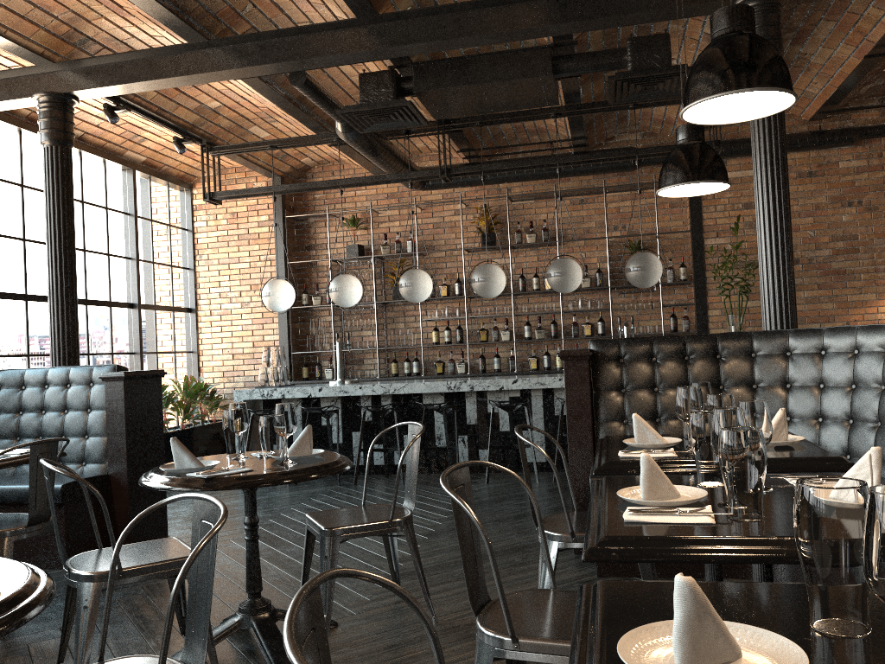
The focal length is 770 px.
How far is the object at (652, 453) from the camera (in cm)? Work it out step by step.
Edge pixels: (617, 454), (676, 453)
Actual size: about 22.1 cm
Size in pixels = sqrt((676 - 617)^2 + (454 - 453)^2) = 59 px
Distance from the camera = focal length * actual size / size in pixels = 770 * 22.1 / 59 = 288.4 cm
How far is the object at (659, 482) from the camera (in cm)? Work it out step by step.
Edge pixels: (640, 455), (707, 497)
Actual size: about 21.1 cm
Size in pixels = sqrt((707 - 640)^2 + (497 - 455)^2) = 79 px
Distance from the camera = focal length * actual size / size in pixels = 770 * 21.1 / 79 = 205.7 cm
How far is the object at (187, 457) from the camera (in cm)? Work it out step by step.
Edge pixels: (170, 437), (219, 463)
Actual size: about 22.3 cm
Size in pixels = sqrt((219 - 170)^2 + (463 - 437)^2) = 55 px
Distance from the camera = focal length * actual size / size in pixels = 770 * 22.3 / 55 = 312.2 cm
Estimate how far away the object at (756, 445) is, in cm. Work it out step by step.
Edge pixels: (749, 400), (762, 487)
Actual size: about 24.2 cm
Size in pixels = sqrt((762 - 749)^2 + (487 - 400)^2) = 88 px
Distance from the camera = focal length * actual size / size in pixels = 770 * 24.2 / 88 = 211.8 cm
